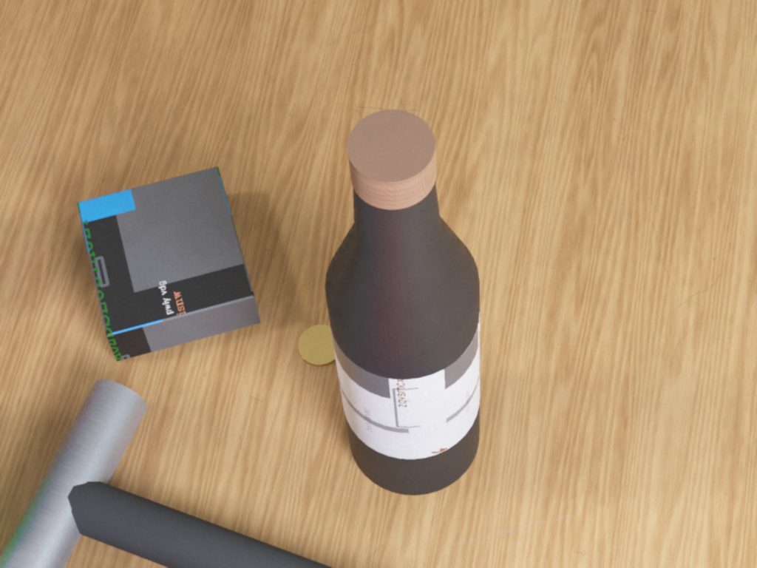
How far off is the box near (x=167, y=264) from whoever took this picture?

78.3 centimetres

Is the coin near (x=316, y=345) less than 45 centimetres away from where the picture was taken?

No

quick check: the bottle near (x=404, y=315) or pixel (x=160, y=530) closer to cam?

The bottle near (x=404, y=315)

depth of pixel (x=48, y=252)

82.1 centimetres

Give me the range from the camera to pixel (x=208, y=283).

77.6 centimetres

Length of the straight line joining the bottle near (x=404, y=315) and the coin near (x=316, y=345)?

17.5 centimetres

